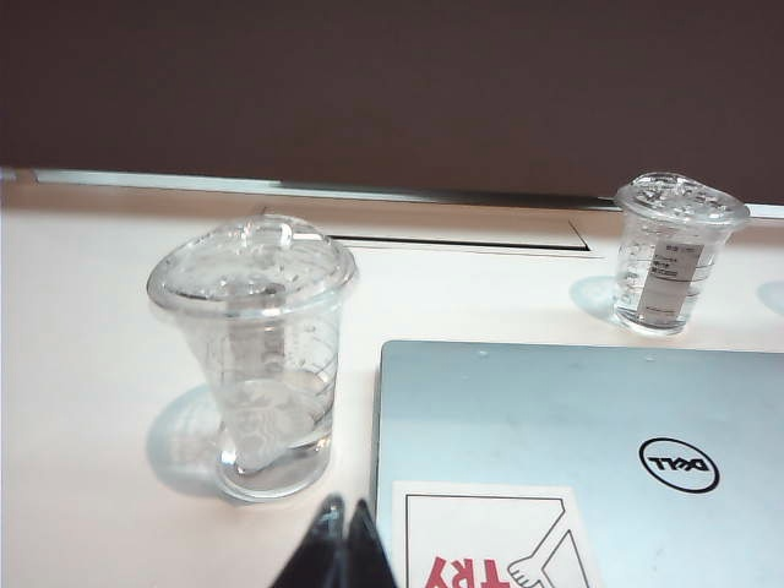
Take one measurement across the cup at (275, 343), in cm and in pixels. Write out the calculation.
True size ≈ 14.5 cm
Edge pixels: (231, 223), (322, 472)
Size in the image = √((322 - 231)² + (472 - 223)²) = 265 px
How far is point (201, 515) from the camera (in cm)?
28.4
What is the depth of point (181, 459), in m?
0.316
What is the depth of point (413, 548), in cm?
25.1
